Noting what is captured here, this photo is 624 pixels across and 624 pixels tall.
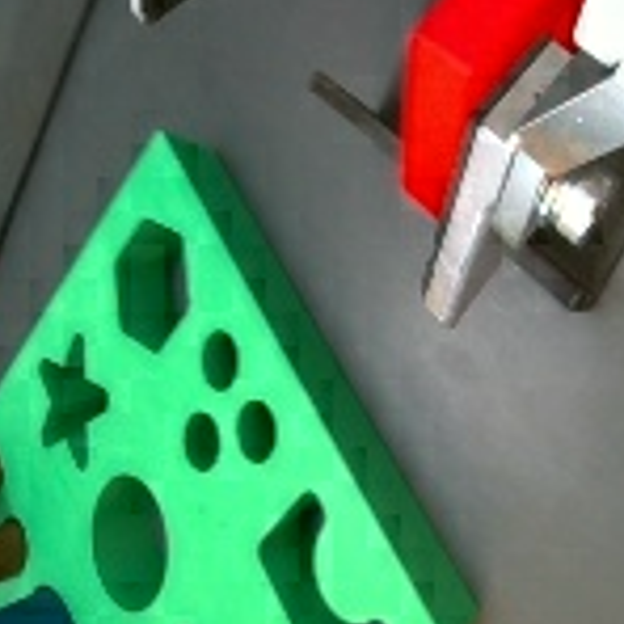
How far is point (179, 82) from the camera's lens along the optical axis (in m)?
0.39

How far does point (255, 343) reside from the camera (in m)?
0.31

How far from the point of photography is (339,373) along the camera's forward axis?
1.119ft

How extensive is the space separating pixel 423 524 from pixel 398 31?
7.12 inches

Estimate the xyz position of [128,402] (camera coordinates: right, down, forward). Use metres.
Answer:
(-0.097, 0.036, 0.344)

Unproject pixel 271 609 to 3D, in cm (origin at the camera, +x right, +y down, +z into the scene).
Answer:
(-1.9, 10.1, 30.6)

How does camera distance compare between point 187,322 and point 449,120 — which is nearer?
point 449,120

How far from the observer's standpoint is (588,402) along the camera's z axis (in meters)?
0.30

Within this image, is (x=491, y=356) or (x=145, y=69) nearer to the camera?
(x=491, y=356)

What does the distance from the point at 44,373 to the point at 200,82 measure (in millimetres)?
158

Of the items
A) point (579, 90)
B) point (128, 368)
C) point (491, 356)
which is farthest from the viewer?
point (128, 368)

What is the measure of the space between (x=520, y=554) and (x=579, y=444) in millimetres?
45

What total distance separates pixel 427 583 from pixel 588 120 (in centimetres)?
22.1

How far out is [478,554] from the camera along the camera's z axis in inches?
12.43

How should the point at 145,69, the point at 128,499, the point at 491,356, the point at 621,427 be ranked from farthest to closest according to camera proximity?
the point at 145,69 → the point at 128,499 → the point at 491,356 → the point at 621,427

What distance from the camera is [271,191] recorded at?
0.36 meters

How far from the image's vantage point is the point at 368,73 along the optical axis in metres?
0.34

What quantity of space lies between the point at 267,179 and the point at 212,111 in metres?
0.05

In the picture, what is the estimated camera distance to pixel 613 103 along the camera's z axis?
0.303 feet

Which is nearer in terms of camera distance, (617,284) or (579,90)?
(579,90)

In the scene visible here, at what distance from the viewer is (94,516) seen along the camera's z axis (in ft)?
1.17

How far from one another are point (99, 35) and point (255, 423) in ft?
0.76

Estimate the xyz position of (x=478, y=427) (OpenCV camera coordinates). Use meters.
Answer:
(0.076, 0.040, 0.316)
